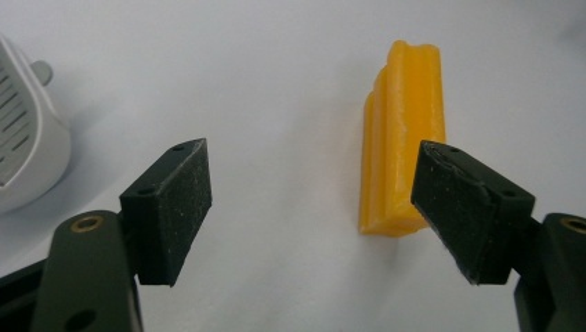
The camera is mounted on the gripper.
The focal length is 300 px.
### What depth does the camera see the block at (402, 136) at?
16 cm

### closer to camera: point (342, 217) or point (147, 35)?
point (342, 217)

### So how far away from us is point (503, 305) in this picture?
19 cm

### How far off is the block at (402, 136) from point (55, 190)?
23 cm

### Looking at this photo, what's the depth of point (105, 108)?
23 cm

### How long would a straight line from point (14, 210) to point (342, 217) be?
23 cm

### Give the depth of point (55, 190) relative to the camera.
21 cm

